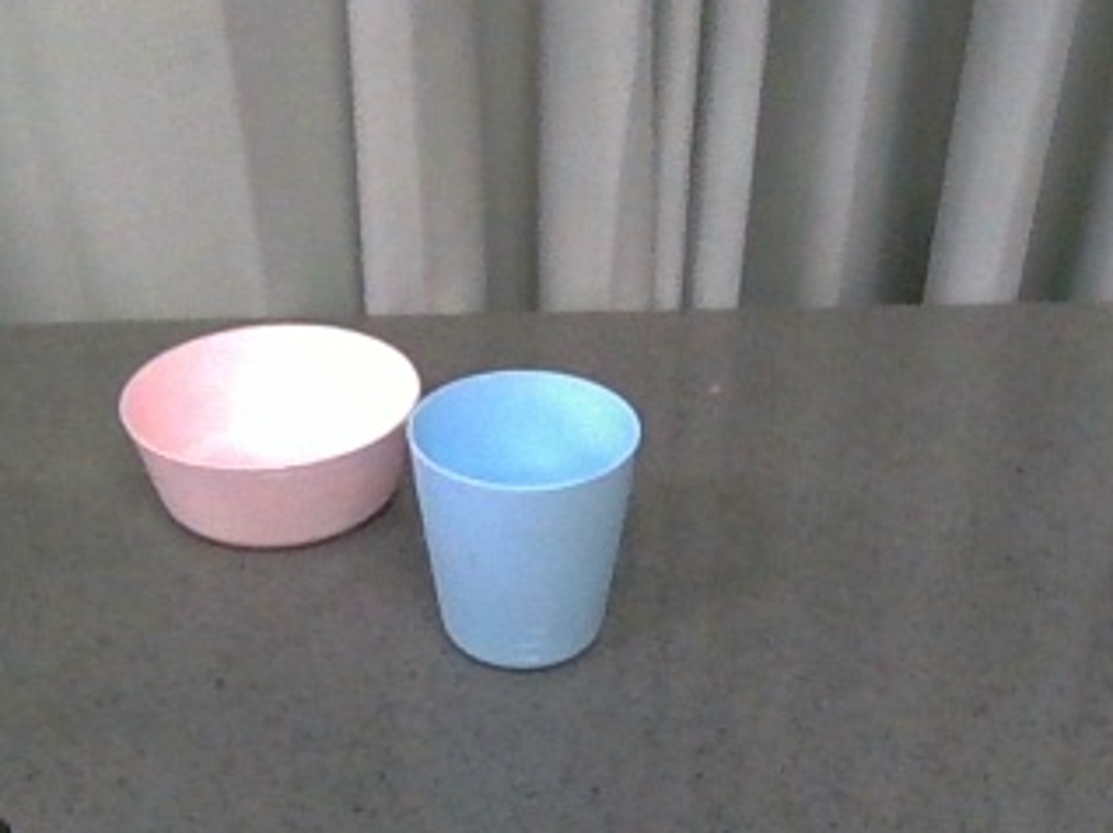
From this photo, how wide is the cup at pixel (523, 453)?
2.5 inches

